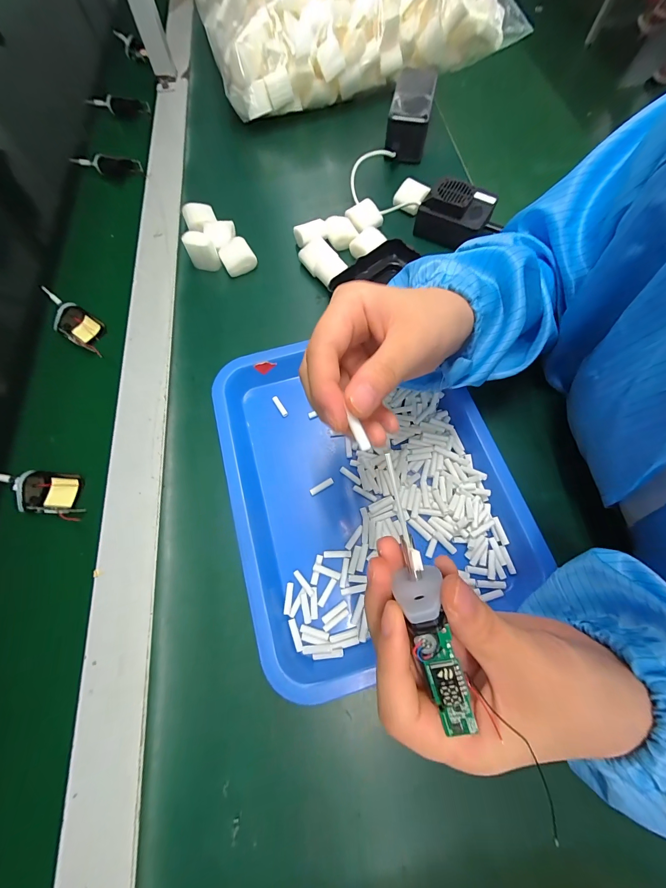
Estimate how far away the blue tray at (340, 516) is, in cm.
28.0
